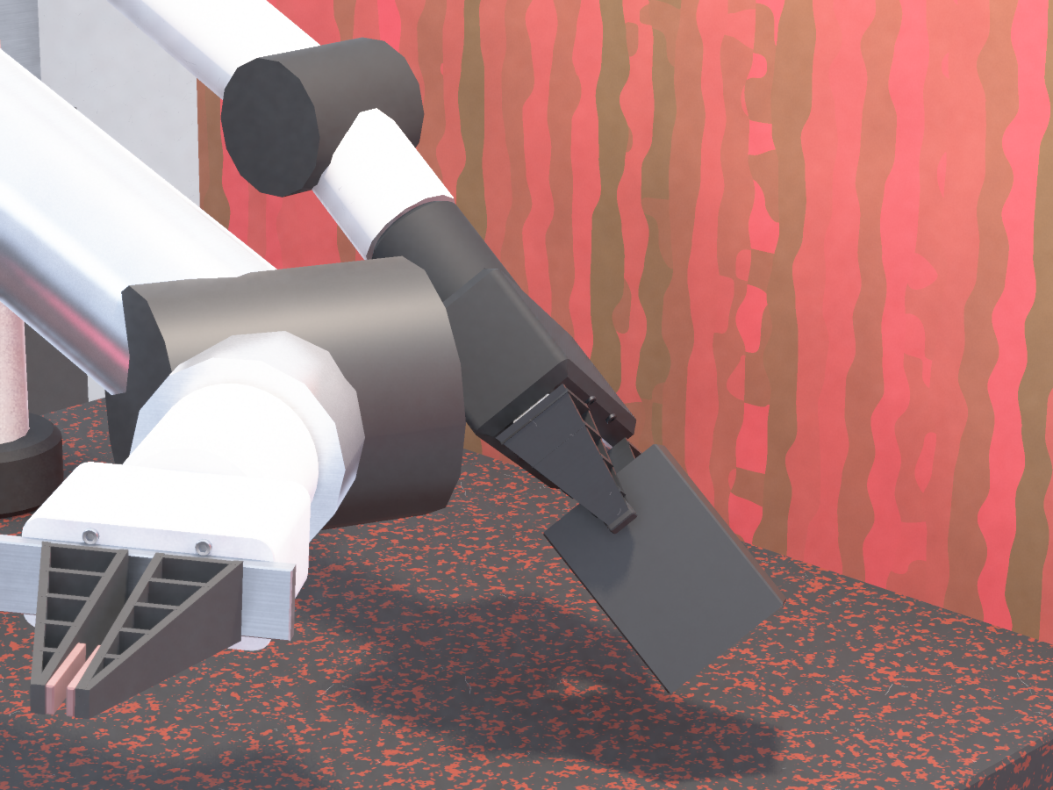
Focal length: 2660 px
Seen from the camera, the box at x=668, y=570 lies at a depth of 1058 millimeters.
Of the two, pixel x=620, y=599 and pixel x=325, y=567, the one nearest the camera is pixel x=620, y=599.
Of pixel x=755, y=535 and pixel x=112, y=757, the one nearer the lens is pixel x=112, y=757.
